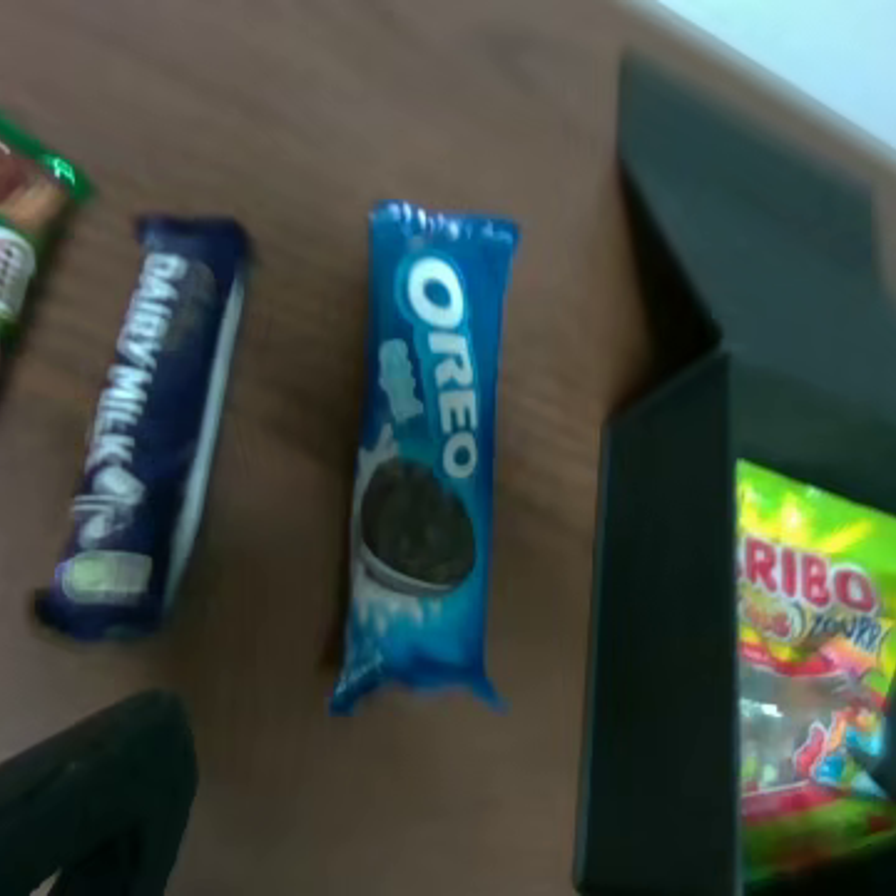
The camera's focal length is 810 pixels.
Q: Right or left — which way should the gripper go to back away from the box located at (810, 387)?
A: Left.
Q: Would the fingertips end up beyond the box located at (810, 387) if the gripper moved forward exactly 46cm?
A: Yes.
